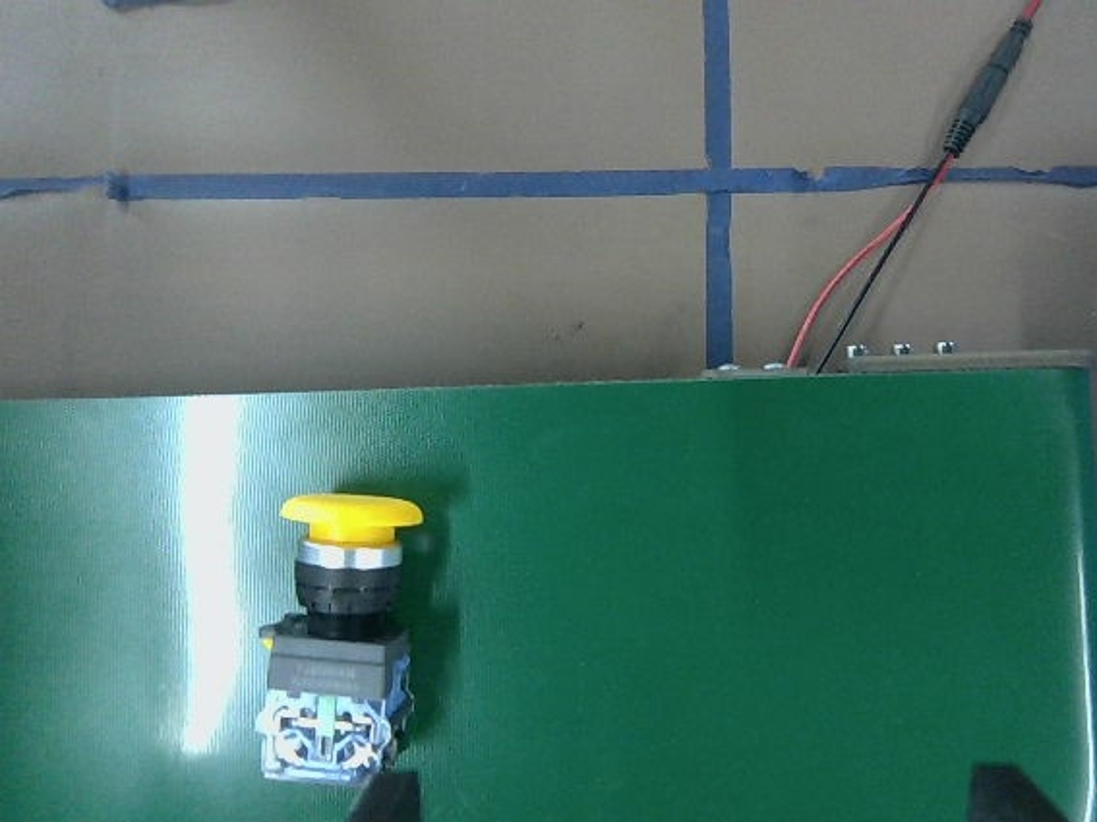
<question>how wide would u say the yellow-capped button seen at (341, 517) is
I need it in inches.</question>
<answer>Maybe 0.6 in.</answer>
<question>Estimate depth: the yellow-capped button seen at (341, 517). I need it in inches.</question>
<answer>Its depth is about 10.5 in.</answer>
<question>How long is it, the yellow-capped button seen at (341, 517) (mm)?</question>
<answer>around 43 mm</answer>
